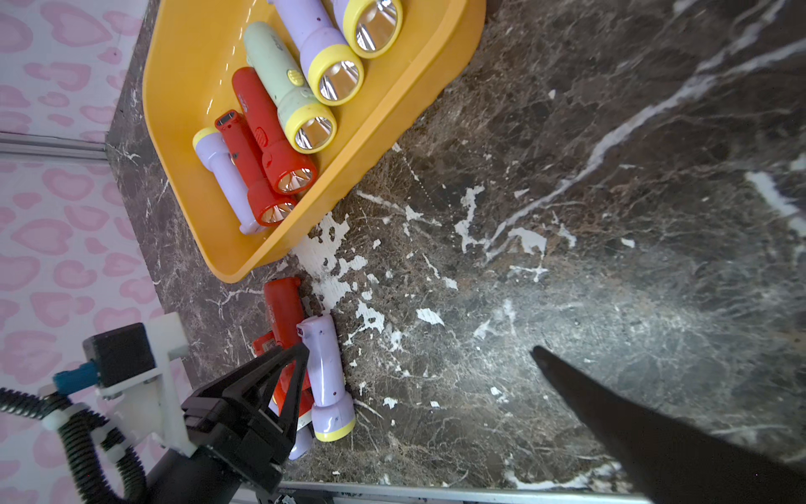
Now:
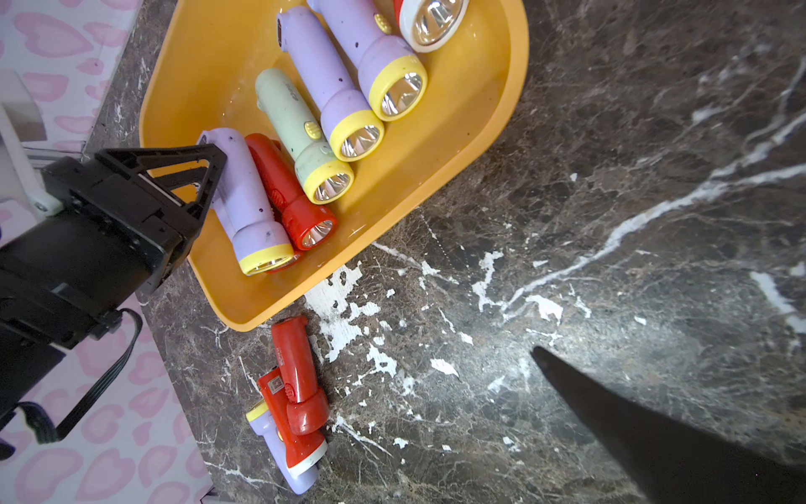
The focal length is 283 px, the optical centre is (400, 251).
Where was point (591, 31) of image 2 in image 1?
out of view
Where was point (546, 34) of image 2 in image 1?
out of view
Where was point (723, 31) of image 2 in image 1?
out of view
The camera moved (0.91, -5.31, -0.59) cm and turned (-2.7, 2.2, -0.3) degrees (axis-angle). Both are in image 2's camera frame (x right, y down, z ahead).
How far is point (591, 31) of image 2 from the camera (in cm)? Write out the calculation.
Match in image 1: out of view, so can't triangulate
Depth: about 17.1 cm
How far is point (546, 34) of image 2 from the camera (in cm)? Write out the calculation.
Match in image 1: out of view, so can't triangulate
Depth: about 18.2 cm
